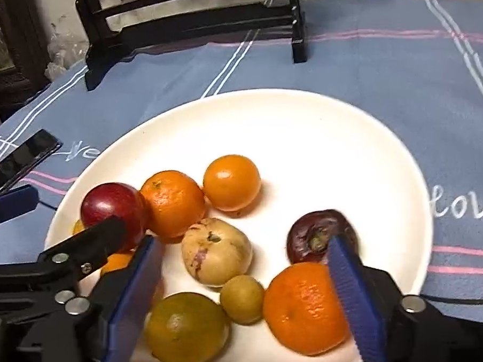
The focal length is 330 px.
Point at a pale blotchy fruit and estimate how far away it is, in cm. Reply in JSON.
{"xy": [217, 252], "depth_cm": 16.7}
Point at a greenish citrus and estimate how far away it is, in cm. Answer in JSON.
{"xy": [188, 329], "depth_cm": 13.2}
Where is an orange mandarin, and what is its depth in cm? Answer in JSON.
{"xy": [308, 308], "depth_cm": 12.7}
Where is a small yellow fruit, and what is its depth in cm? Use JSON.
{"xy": [242, 298], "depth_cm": 15.0}
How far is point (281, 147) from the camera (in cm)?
26.1
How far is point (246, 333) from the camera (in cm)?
15.8
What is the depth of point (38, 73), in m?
1.34
